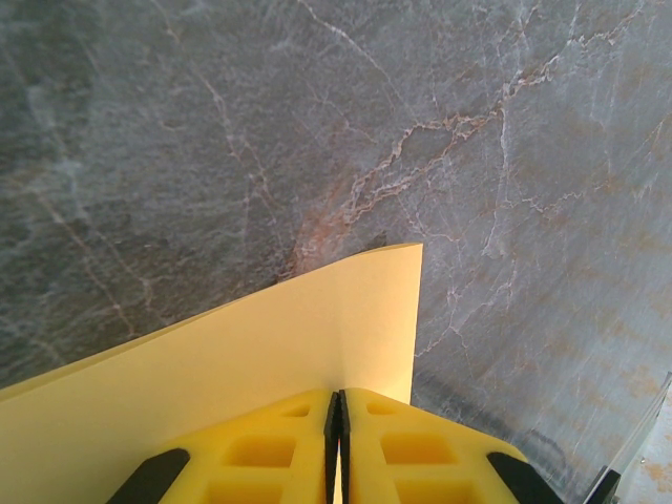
Given pixel (581, 268) and pixel (364, 76), the farther one from the lens is pixel (581, 268).
The estimated depth of pixel (545, 125) from the camera is 12 centimetres.
Along the camera's viewing axis, pixel (412, 309) is 10 centimetres out.
In camera coordinates, pixel (638, 373) has a depth of 37 centimetres.
Of the two, pixel (360, 192) and pixel (621, 298), the one nearest the camera is pixel (360, 192).
From pixel (364, 76) to pixel (638, 373) it is 43 centimetres.
